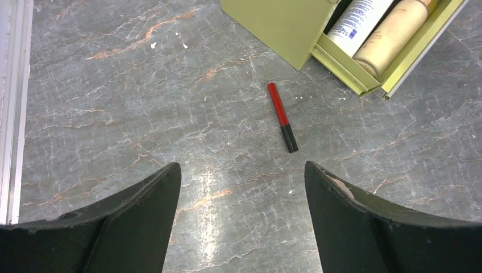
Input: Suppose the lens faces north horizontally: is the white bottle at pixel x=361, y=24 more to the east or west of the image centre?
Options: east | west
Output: east
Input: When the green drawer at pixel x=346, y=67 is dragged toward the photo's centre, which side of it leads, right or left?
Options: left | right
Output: left
